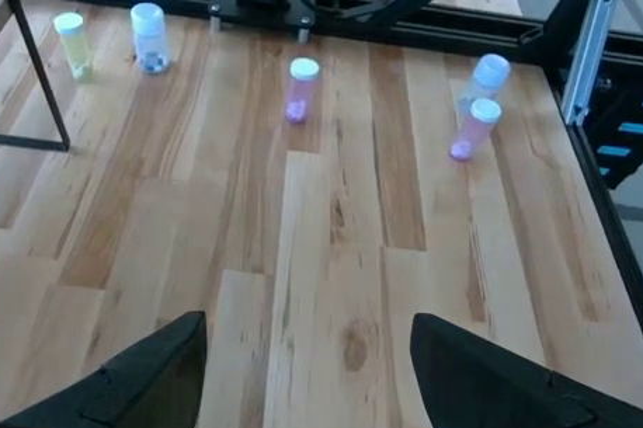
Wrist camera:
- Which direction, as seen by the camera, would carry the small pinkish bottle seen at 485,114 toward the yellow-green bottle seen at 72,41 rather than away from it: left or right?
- left
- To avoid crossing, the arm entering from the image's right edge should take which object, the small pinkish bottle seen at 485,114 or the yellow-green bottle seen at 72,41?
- the small pinkish bottle
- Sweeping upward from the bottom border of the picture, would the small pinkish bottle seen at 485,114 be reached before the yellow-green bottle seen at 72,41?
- yes
